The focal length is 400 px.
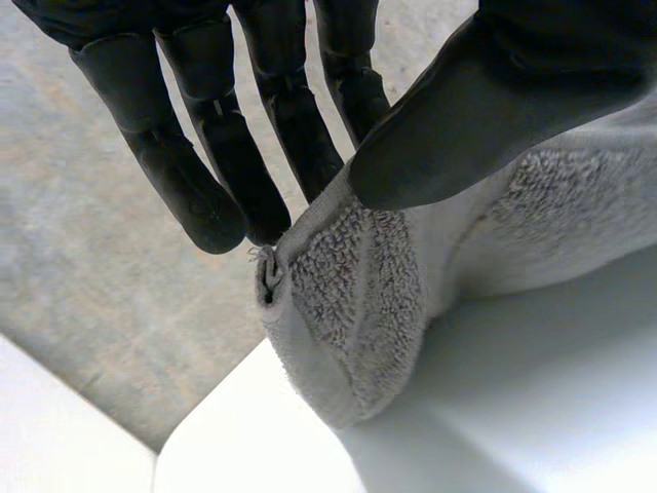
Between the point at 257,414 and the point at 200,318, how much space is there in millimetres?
191

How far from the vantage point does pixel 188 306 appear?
59.7 cm

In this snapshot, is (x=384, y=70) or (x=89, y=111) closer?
(x=89, y=111)

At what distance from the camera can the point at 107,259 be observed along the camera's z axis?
55.4cm

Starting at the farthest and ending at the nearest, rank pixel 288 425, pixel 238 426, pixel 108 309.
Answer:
1. pixel 108 309
2. pixel 238 426
3. pixel 288 425

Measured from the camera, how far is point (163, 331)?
588 millimetres

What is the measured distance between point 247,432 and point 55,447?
20.4 centimetres

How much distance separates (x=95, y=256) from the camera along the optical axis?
0.549 metres

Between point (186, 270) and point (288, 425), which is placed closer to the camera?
point (288, 425)

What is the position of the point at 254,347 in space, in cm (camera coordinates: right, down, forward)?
(-11.9, 15.4, 63.5)

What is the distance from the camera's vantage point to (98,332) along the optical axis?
55.8 centimetres

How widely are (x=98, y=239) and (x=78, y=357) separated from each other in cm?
16.6

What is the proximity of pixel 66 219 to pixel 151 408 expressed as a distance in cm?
29.5

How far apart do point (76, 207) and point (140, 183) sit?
0.284 ft

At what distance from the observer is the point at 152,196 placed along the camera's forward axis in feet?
1.858

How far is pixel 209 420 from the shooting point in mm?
546

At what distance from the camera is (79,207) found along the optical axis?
537 mm

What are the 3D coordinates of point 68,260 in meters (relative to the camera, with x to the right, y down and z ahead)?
(-0.351, 0.014, 0.538)

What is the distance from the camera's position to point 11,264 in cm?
51.7

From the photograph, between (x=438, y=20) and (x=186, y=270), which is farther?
(x=438, y=20)

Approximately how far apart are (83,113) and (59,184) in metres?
0.099

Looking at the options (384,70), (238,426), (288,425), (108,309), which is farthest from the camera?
(384,70)

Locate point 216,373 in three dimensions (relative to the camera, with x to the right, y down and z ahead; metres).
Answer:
(-0.175, 0.190, 0.619)
